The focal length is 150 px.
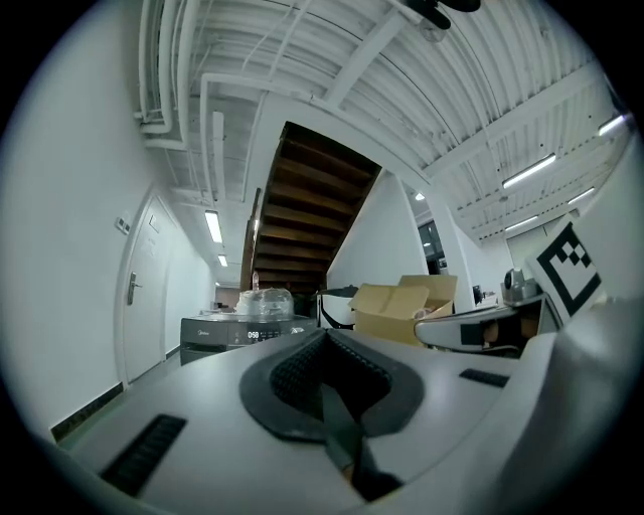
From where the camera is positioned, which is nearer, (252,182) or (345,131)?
(345,131)

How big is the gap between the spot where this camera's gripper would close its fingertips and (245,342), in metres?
0.582

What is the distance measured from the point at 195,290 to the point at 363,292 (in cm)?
377.5

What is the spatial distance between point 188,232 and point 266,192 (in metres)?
2.148

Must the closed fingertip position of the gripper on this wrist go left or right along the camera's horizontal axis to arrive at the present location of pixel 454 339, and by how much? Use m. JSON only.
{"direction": "right", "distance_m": 0.112}

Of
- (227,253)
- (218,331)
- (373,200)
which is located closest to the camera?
(218,331)

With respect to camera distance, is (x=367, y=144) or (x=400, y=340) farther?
(x=367, y=144)

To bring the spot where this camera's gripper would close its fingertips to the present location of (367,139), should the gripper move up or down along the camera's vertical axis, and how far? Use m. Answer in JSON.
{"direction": "up", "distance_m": 1.194}

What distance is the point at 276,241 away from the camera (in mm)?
2095

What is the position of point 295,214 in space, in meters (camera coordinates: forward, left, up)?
(1.842, 0.349, 0.524)

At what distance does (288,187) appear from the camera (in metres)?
1.631

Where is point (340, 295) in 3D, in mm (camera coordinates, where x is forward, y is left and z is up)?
(1630, -191, -428)

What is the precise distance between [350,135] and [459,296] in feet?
7.668

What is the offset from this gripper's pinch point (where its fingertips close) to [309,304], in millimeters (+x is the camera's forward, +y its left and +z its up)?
(1856, 192, -587)

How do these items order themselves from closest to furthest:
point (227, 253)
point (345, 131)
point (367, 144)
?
point (345, 131) < point (367, 144) < point (227, 253)

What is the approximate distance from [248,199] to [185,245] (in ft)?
5.401

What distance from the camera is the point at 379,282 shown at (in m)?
1.768

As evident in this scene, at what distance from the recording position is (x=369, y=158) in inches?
56.99

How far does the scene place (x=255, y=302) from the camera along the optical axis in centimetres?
136.3

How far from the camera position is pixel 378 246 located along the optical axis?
181.7 cm

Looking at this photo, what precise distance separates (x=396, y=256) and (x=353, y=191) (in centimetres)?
97.8

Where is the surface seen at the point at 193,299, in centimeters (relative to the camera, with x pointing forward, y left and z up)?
(275.7, 293.5, -97.3)

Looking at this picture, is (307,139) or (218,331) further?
(307,139)

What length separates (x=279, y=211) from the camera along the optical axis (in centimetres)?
174.2

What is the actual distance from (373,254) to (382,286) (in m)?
0.849

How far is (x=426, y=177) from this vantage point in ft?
5.612

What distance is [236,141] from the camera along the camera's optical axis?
1312 mm
